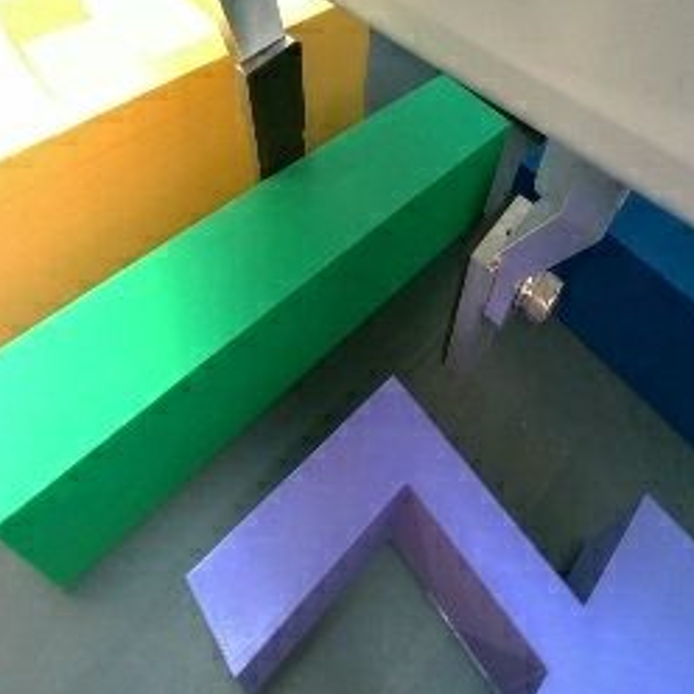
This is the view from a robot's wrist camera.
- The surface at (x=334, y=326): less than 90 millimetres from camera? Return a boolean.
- False
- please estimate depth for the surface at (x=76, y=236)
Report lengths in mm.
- 148 millimetres.
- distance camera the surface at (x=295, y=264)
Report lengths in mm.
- 135 millimetres.
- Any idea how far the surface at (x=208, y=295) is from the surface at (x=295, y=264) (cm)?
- 2.7 centimetres.
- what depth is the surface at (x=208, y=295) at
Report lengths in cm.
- 12.6 centimetres.
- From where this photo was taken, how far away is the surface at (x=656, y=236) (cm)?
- 15.5 centimetres.
